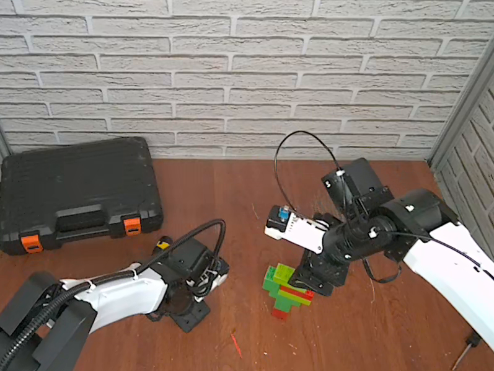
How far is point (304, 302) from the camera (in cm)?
85.1
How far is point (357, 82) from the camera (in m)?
1.10
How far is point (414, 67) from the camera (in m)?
1.06
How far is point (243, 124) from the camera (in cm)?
119.0
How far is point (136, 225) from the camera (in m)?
1.03
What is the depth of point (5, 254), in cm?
101.7
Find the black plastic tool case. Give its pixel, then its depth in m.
(54, 198), 1.046 m
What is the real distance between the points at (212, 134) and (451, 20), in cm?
60.2
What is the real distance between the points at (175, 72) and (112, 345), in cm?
63.2
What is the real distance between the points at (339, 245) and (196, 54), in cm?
60.5
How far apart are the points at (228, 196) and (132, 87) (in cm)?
36.6
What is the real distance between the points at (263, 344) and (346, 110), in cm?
63.4
